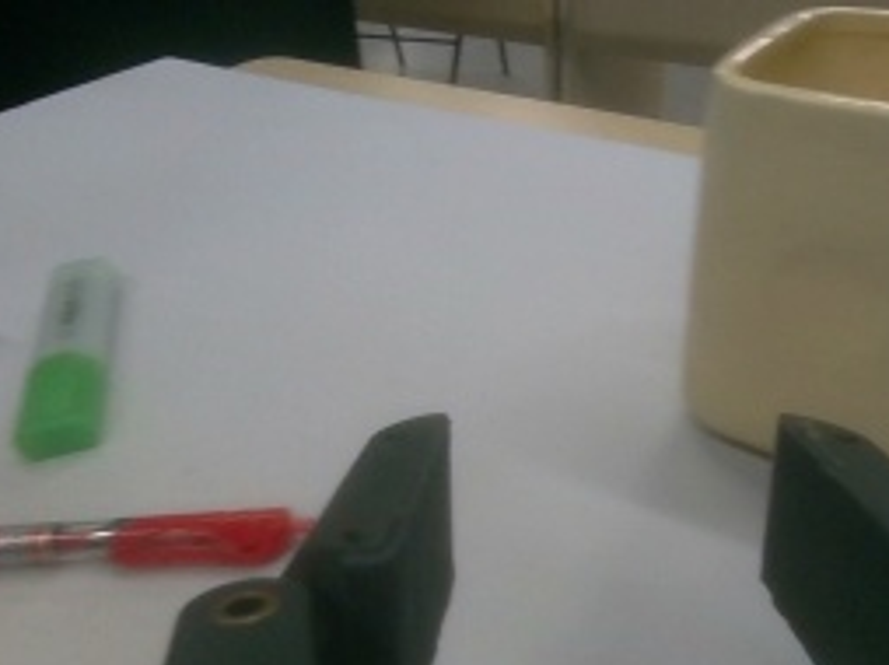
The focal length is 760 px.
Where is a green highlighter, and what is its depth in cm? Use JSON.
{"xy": [64, 393], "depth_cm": 25.5}
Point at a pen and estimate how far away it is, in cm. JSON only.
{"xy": [225, 537], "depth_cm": 21.1}
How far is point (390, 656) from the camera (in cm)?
7.1
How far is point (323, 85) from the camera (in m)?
0.596
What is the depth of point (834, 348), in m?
0.198
